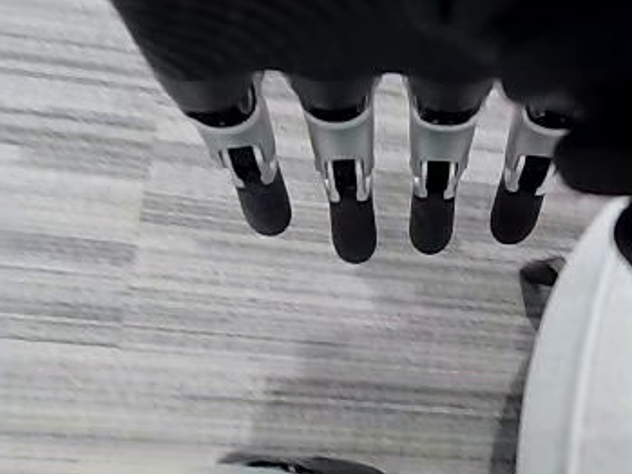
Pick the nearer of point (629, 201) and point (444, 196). Point (629, 201).
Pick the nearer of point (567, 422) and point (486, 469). Point (567, 422).
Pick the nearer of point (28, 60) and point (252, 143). Point (252, 143).
